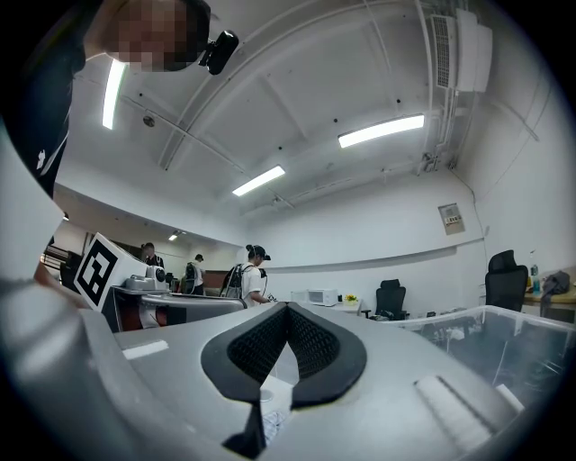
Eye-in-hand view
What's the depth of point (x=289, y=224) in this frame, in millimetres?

From the viewpoint of this photo, point (x=289, y=224) is 3530 mm away.

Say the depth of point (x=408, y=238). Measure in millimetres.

Point (x=408, y=238) sits 1986 mm from the camera.

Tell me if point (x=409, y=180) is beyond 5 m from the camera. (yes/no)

No

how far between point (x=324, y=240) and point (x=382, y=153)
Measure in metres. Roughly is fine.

In the real scene, point (x=324, y=240) and point (x=382, y=153) are separated by 2.15 m, point to point.

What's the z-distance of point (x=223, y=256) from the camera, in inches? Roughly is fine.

The camera is separated from point (x=223, y=256) by 192 in.

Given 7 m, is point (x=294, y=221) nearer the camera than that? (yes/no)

Yes

